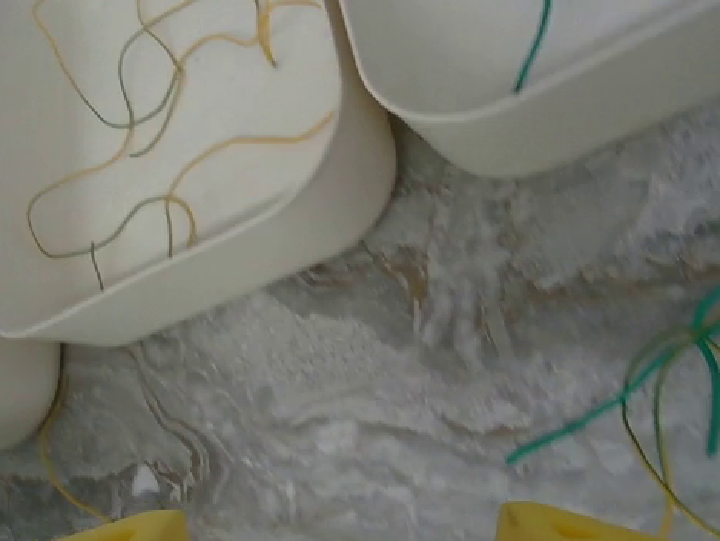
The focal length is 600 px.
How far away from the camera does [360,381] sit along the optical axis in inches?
11.50

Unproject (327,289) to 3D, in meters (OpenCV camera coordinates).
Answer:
(-0.017, 0.010, 0.317)

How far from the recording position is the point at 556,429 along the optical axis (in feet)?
0.80

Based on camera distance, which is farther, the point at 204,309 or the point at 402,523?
the point at 204,309

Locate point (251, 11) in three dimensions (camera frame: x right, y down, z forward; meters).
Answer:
(-0.073, -0.171, 0.404)

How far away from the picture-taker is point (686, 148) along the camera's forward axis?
9.92 inches

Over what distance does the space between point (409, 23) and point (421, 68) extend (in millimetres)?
29

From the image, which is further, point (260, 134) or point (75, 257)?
point (75, 257)

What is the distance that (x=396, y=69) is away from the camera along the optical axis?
283 millimetres

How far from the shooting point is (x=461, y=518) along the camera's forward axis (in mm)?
250

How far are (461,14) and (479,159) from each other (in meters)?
0.10

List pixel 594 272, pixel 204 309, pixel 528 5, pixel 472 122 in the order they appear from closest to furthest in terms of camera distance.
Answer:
pixel 472 122 → pixel 594 272 → pixel 528 5 → pixel 204 309

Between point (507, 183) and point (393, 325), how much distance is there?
0.09 metres

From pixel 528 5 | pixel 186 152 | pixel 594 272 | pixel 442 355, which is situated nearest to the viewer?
pixel 594 272

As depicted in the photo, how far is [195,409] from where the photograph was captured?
13.25 inches

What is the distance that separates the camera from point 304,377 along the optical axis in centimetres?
30.8

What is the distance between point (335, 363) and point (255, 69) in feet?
0.66

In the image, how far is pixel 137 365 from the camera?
0.37 meters

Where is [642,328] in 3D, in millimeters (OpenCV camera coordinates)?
(111, 23, 240)

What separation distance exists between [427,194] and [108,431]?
24.5cm

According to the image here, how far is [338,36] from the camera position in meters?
0.26

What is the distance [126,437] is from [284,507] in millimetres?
126

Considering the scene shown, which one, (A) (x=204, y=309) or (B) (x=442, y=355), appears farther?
(A) (x=204, y=309)
